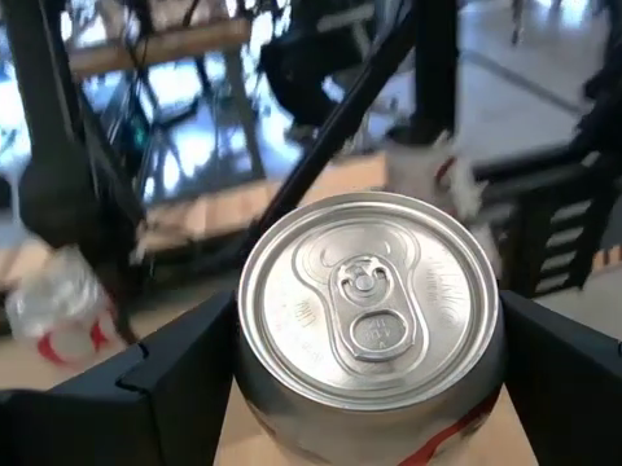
What's the range from the camera to the surface at (x=442, y=414)? I need it in centimetres. Digits only.

7.9

Is the can @ (x=369, y=311) at a shallower depth than the surface at (x=603, y=280)?

Yes.

Can you tell how far the surface at (x=614, y=394) is from the camera? I need it in centimetres. Digits only.

6.2

Which is further into the scene, the surface at (x=560, y=27) or the surface at (x=223, y=246)?

surface at (x=560, y=27)

Guess how far the surface at (x=412, y=276) is from the lens. I need it in centimetres. Digits only.

8.9

What distance separates the surface at (x=485, y=299) from the camera? I need it in centimetres. Digits only.

8.6

